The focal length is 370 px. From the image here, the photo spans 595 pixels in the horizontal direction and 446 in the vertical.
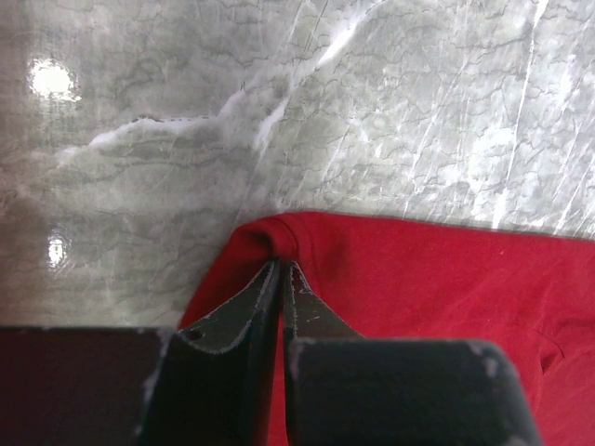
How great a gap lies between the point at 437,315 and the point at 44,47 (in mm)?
208

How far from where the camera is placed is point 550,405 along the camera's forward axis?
308mm

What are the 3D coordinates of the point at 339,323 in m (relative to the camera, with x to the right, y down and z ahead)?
(0.010, 0.023, 0.084)

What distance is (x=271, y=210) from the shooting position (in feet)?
0.48

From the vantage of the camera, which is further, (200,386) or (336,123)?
(336,123)

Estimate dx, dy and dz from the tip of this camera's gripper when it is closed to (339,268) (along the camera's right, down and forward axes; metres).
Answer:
(0.026, 0.002, 0.016)

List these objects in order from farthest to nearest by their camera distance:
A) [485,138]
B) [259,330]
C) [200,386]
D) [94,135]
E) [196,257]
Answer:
1. [485,138]
2. [196,257]
3. [94,135]
4. [259,330]
5. [200,386]

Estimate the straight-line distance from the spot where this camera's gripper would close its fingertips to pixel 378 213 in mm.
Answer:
53

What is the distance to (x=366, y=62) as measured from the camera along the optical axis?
14.0 centimetres

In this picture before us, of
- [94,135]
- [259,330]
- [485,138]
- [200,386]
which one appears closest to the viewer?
[200,386]

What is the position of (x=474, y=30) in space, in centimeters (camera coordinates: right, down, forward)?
(7.7, -8.4, 15.4)

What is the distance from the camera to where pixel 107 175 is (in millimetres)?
117

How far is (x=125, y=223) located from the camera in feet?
0.41

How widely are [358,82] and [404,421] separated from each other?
13.4 cm

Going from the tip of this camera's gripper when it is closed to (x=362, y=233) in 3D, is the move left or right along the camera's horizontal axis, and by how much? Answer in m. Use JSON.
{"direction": "right", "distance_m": 0.036}

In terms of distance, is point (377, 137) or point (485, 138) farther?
point (485, 138)

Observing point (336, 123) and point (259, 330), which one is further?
point (336, 123)

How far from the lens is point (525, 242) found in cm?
21.6

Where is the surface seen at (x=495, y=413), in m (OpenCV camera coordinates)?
(0.016, 0.015, 0.029)

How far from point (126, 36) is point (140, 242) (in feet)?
0.22

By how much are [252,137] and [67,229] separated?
0.228 feet

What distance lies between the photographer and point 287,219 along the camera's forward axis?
147mm

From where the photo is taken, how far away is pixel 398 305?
18.8 cm

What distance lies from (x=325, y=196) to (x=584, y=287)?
0.764 ft

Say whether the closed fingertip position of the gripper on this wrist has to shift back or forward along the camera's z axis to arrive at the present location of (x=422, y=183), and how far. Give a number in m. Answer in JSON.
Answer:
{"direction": "forward", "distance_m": 0.023}

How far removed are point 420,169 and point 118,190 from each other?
0.418ft

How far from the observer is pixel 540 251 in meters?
0.23
